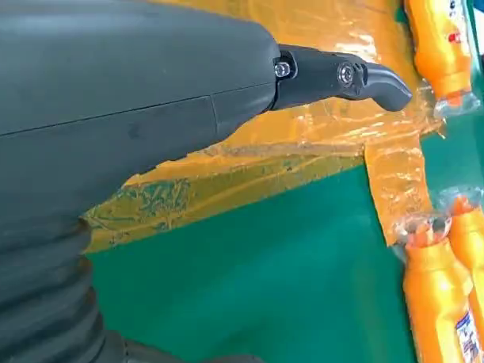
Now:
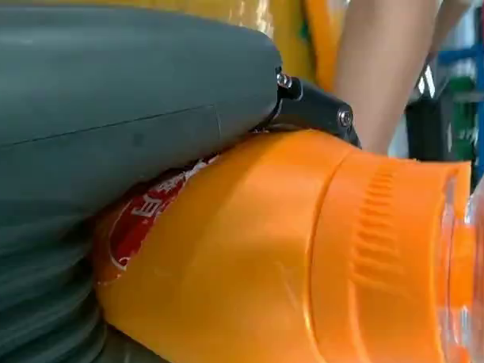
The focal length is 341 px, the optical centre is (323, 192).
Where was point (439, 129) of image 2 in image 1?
out of view
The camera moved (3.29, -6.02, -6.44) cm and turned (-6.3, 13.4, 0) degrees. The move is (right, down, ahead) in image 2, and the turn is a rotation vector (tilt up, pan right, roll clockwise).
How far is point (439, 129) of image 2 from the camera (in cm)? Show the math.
In image 1: out of view, so can't triangulate
Estimated depth ≈ 89.3 cm
